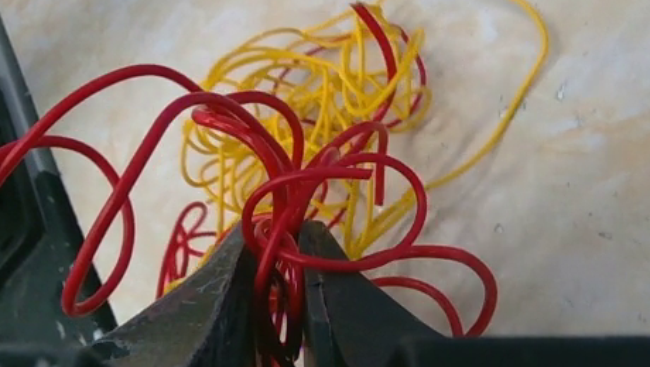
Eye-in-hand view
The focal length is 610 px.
From this vantage point, how far off is the spot at <580, 115> (centimetres)?
=> 18 centimeters
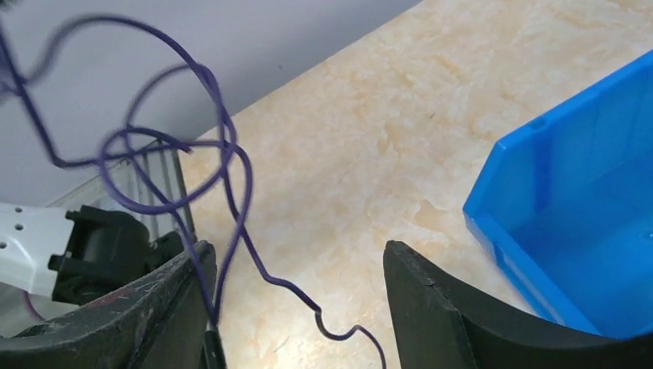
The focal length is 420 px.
From this vantage point, how far off is the spot at <313, 177> (centimetres)?
=> 50 centimeters
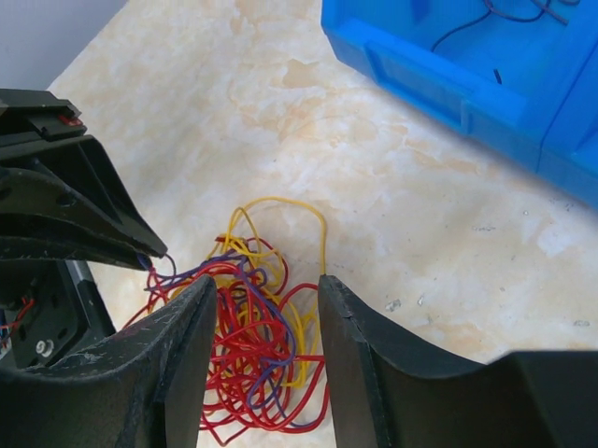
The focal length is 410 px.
From this vantage point, how far off is the spot at <118, 130> (centimetres)?
=> 40 centimeters
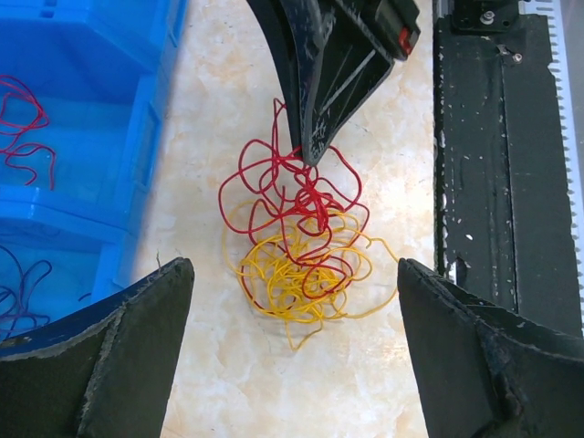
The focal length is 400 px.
From this vantage point, how far off is the spot at <380, 237> (centimetres)?
=> 36 centimeters
